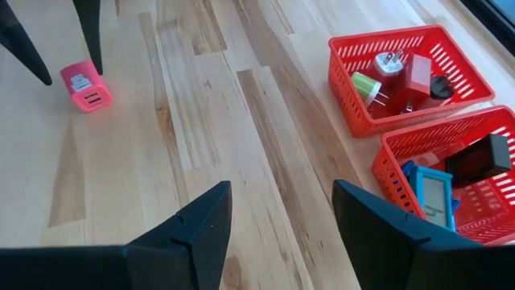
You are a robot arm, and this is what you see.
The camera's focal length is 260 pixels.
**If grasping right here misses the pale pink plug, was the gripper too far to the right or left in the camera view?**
Right.

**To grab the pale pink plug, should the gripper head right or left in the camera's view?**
Left.

